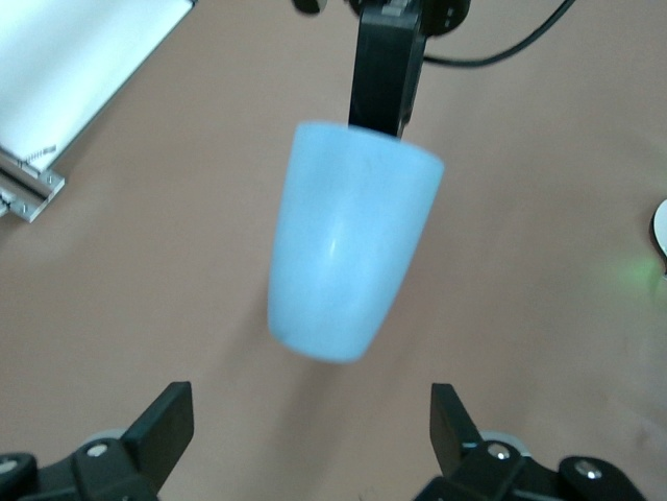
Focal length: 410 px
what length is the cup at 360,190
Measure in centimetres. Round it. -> 13 centimeters
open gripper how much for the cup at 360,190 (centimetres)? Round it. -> 8 centimeters
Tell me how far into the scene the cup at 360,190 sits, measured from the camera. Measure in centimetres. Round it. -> 22 centimeters
